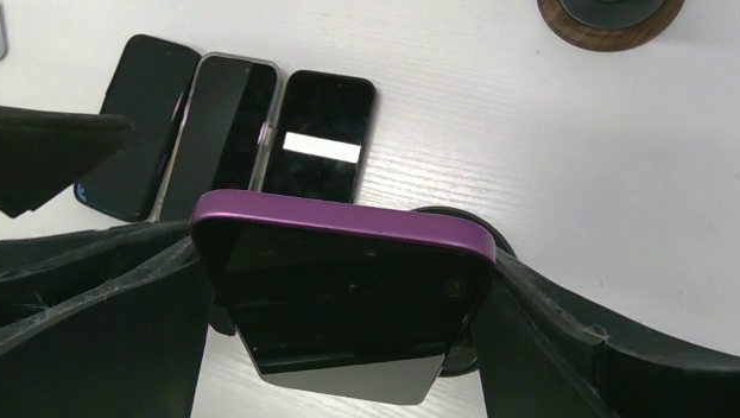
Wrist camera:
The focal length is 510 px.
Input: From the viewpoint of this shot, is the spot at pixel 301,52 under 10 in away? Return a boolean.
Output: false
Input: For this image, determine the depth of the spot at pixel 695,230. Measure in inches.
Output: 12.8 in
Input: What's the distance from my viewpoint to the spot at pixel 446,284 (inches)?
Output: 4.8 in
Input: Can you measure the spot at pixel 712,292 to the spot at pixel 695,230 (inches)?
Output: 1.5 in
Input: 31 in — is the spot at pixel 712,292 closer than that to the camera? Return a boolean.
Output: true
